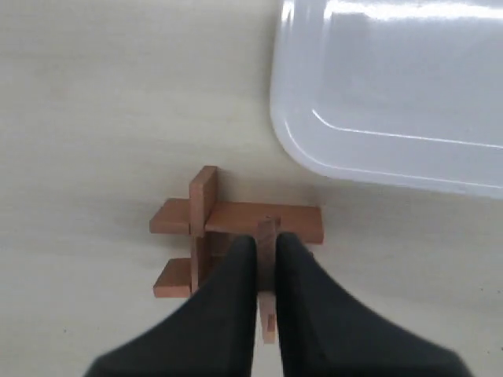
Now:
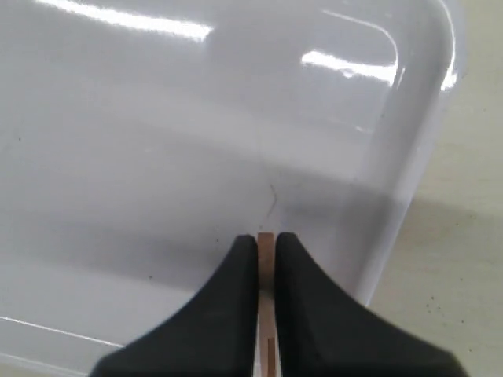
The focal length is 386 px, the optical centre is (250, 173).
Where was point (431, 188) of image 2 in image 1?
out of view
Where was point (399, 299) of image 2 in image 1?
out of view
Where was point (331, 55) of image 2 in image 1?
out of view
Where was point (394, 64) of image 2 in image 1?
out of view
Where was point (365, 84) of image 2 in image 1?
out of view
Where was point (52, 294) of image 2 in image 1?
out of view
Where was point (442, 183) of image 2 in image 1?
out of view
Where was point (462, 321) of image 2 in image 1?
out of view
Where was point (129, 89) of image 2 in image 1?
out of view
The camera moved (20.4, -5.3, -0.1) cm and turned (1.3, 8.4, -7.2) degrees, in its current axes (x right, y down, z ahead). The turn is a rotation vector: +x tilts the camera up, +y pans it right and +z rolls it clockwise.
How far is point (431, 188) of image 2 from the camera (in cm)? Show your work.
Same point in image 1: out of view, so can't triangulate
Depth by eye ≈ 15.4 cm
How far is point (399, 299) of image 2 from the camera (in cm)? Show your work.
Same point in image 1: out of view, so can't triangulate
Depth by eye ≈ 16.9 cm
